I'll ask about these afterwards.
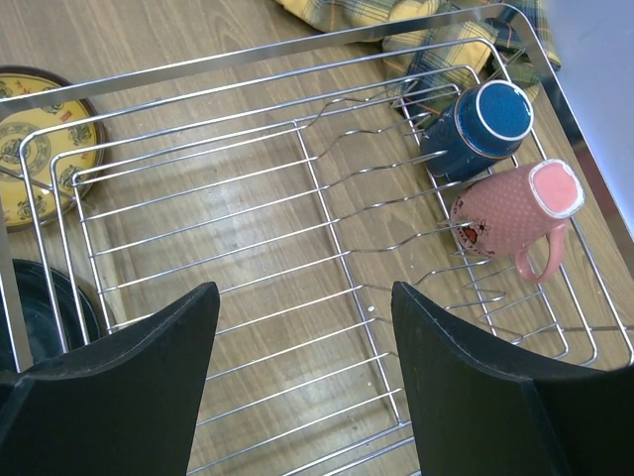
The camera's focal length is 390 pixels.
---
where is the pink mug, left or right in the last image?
right

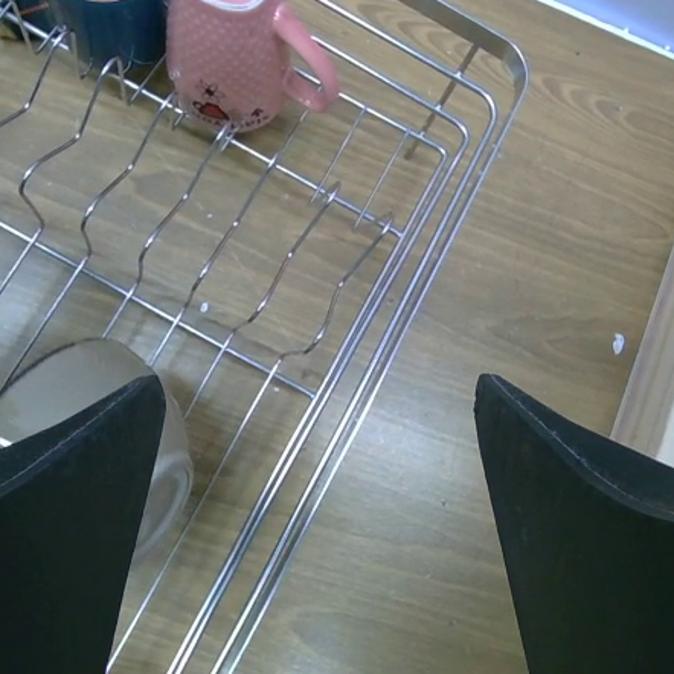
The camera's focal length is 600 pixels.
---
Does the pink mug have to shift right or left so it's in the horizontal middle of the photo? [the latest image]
right

